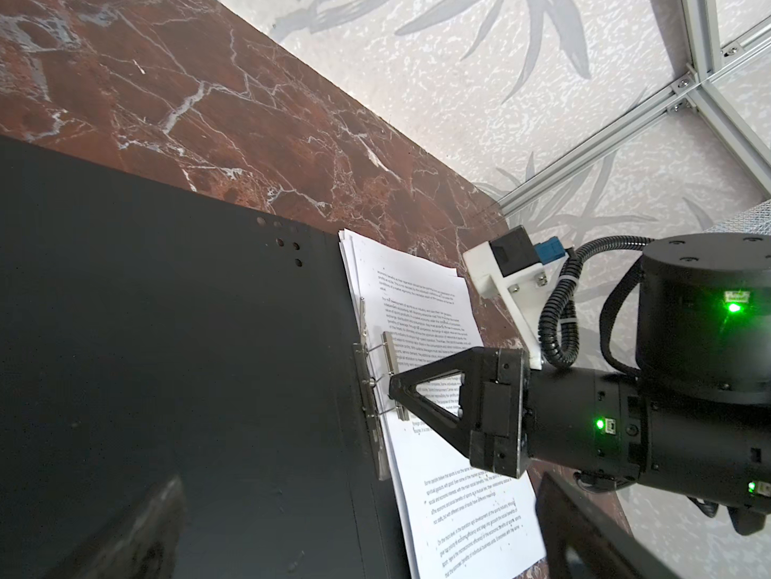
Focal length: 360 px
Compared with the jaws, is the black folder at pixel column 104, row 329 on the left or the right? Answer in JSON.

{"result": "left"}

